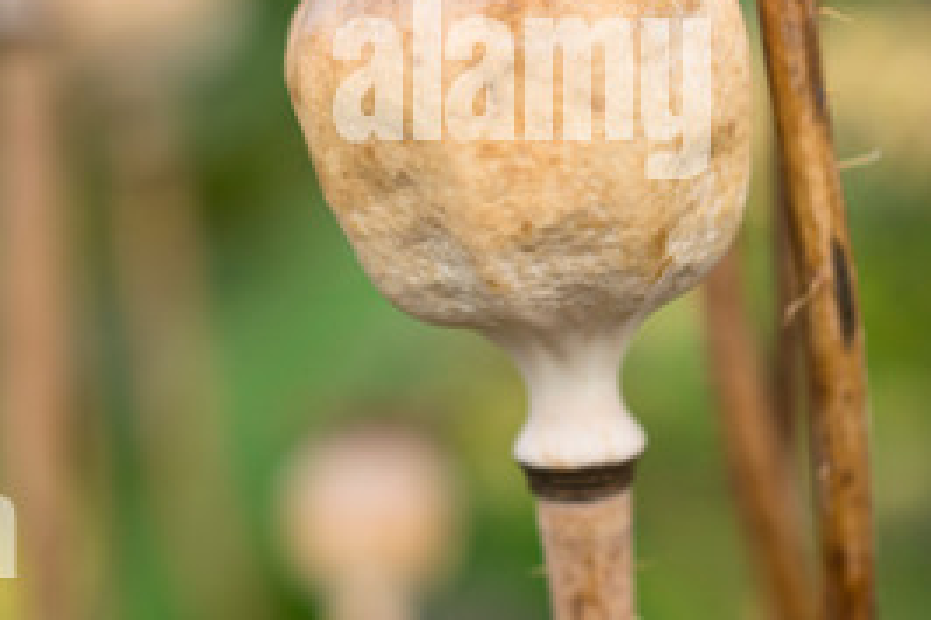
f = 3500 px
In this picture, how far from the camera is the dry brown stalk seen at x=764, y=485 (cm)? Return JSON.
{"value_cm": 37.3}
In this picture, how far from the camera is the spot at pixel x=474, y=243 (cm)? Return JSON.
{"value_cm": 29.4}
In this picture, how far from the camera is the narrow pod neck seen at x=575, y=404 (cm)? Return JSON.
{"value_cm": 31.0}
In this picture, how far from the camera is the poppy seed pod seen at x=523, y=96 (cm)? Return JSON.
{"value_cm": 28.8}
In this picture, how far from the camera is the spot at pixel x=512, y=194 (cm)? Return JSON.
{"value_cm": 29.1}
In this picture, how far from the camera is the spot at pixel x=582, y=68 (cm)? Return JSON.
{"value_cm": 28.7}
